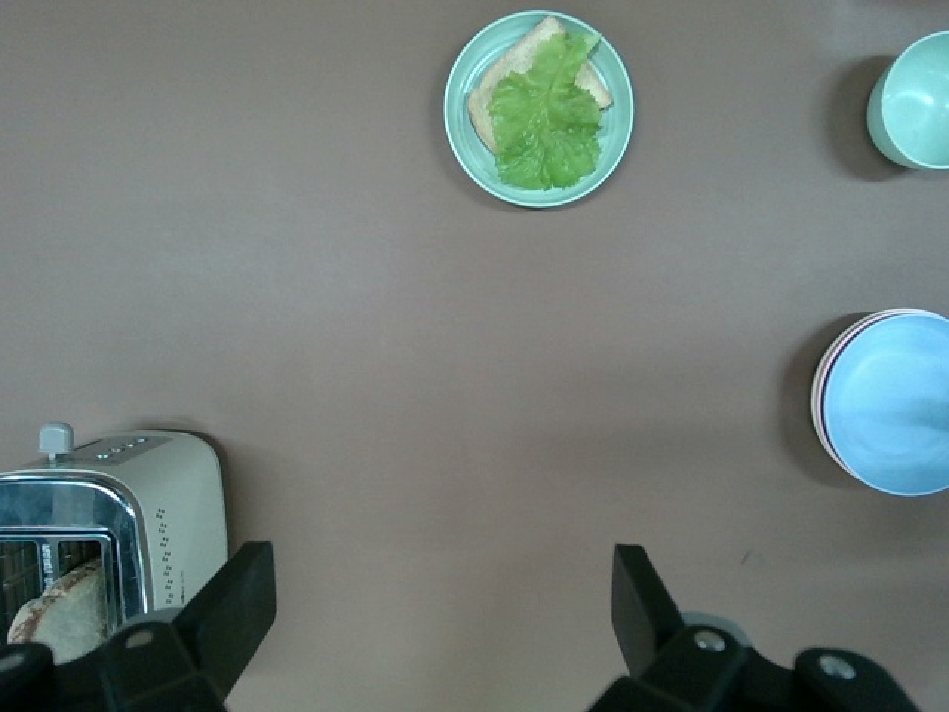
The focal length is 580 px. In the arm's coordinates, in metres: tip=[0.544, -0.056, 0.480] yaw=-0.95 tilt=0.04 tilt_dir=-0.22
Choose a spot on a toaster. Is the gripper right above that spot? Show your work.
Toaster: at (134, 500)
Spot straight below the gripper: (456, 393)
Gap right in the image ~ -0.269 m
Gap up in the image ~ -0.065 m
Image right, in the arm's axes = (cos(yaw), sin(yaw)) = (cos(-0.95), sin(-0.95)) = (0.582, -0.813)
Image up, in the arm's axes = (-sin(yaw), cos(yaw)) = (0.813, 0.582)
Move = gap right * image right + gap up * image up = -0.269 * (0.582, -0.813) + (-0.065) * (0.813, 0.582) = (-0.209, 0.181) m
Goal = tip + move = (0.544, -0.056) + (-0.209, 0.181) = (0.335, 0.125) m
Length of the move = sqrt((-0.209)**2 + 0.181**2) = 0.276 m
Lined up (within 0.02 m)? 0.276 >= 0.02, so no
